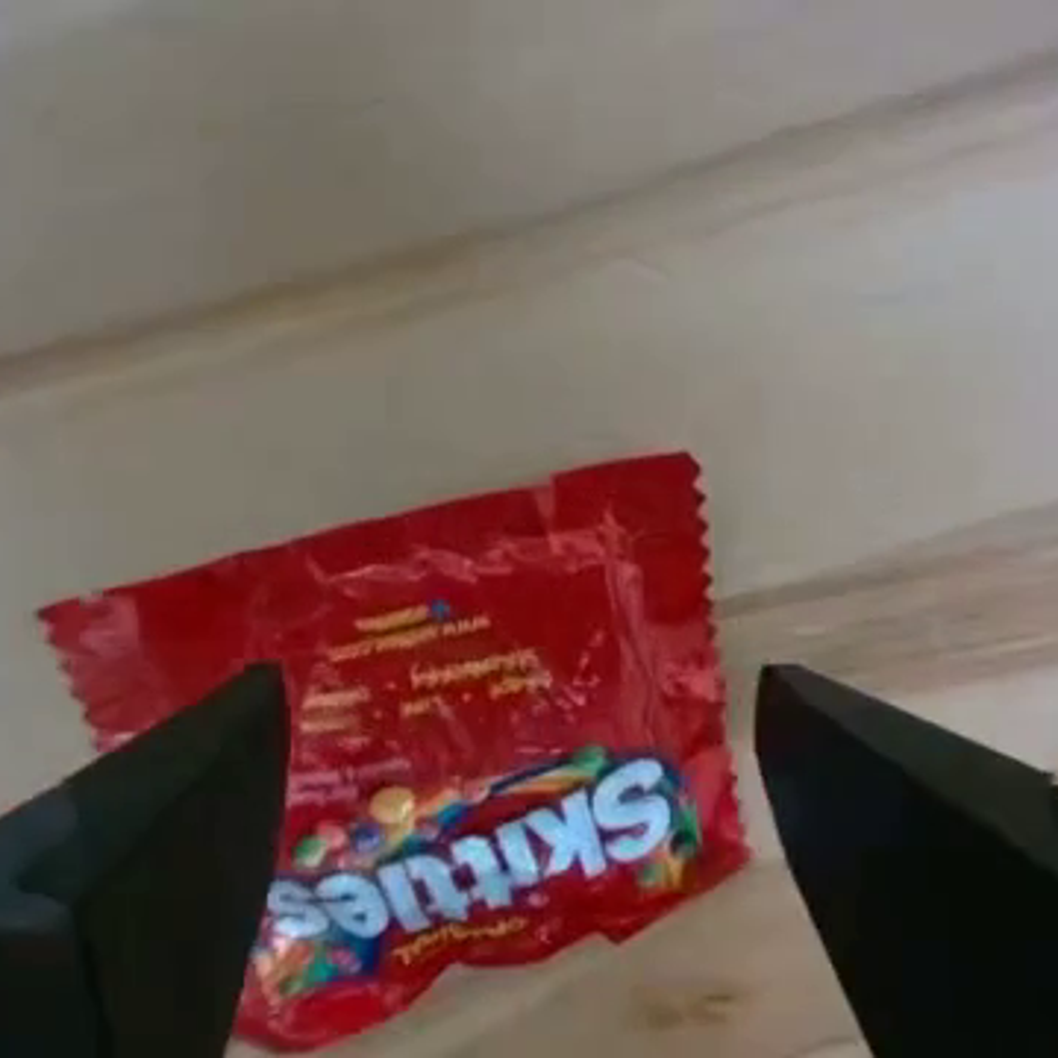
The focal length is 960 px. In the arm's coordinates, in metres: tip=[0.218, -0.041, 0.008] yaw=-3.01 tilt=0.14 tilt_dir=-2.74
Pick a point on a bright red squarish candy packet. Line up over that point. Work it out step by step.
Bright red squarish candy packet: pixel (480, 627)
Going straight down, the gripper lands at: (504, 653)
Gap right in the picture ~ -0.003 m
Gap up in the picture ~ 0.003 m
Picture right, in the arm's axes = (cos(yaw), sin(yaw)) = (cos(-3.01), sin(-3.01)) = (-0.991, -0.131)
Picture up, in the arm's axes = (-sin(yaw), cos(yaw)) = (0.131, -0.991)
Move = gap right * picture right + gap up * picture up = -0.003 * (-0.991, -0.131) + 0.003 * (0.131, -0.991) = (0.003, -0.003) m
Target = tip + move = (0.218, -0.041) + (0.003, -0.003) = (0.221, -0.044) m
Distance to move = sqrt(0.003**2 + (-0.003)**2) = 0.004 m
Lined up before moving (within 0.02 m)? 0.004 < 0.02, so yes
